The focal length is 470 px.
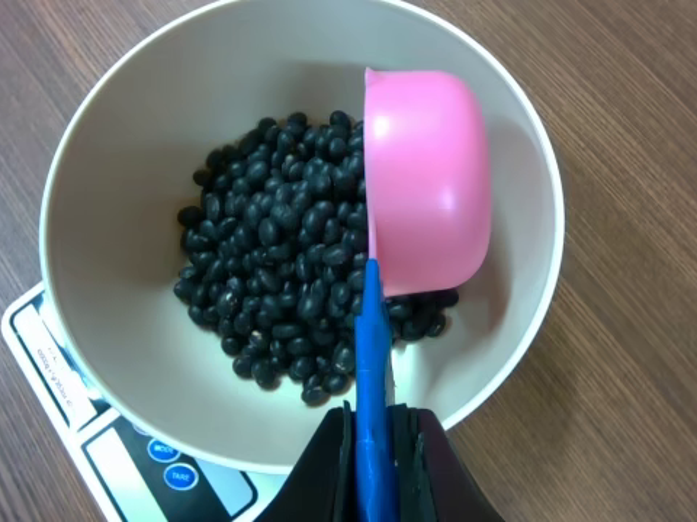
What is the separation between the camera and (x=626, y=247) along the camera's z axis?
0.246 metres

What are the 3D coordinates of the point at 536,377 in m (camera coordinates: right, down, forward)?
(0.095, 0.059, 0.231)

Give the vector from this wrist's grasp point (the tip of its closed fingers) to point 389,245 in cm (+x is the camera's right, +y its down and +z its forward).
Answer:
(0.4, -3.9, 3.5)

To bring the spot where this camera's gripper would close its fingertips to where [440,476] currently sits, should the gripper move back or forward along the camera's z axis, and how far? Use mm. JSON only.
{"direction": "back", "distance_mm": 30}

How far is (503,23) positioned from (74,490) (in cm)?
34.8

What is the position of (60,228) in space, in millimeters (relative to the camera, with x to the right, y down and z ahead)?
(-92, -11, 157)

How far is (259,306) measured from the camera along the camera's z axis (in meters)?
0.193

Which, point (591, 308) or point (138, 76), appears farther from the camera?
point (591, 308)

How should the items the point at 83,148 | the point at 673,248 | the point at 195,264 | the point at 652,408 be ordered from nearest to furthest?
the point at 83,148
the point at 195,264
the point at 652,408
the point at 673,248

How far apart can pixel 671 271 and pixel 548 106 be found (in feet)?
0.384

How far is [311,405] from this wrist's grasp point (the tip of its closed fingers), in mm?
95

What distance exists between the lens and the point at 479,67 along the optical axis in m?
0.165

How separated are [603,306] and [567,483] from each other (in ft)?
0.297

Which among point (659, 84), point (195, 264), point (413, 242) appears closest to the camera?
point (413, 242)

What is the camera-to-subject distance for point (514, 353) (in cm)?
13.6

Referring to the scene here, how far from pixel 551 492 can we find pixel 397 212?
175 millimetres

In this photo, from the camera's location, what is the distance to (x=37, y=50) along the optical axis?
0.300 m

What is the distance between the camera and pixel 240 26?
18.2cm

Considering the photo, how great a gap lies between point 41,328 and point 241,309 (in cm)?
11.1

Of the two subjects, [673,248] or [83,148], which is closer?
[83,148]

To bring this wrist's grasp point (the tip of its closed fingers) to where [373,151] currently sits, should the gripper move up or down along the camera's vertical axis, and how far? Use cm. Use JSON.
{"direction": "up", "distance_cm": 6.4}

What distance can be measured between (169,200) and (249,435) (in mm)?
105

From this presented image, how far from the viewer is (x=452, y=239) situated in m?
0.129

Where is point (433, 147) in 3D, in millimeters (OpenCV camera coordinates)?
(23, -30, 124)

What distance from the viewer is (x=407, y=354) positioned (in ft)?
0.660

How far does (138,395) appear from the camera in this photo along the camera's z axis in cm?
14.7

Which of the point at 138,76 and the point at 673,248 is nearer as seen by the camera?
the point at 138,76
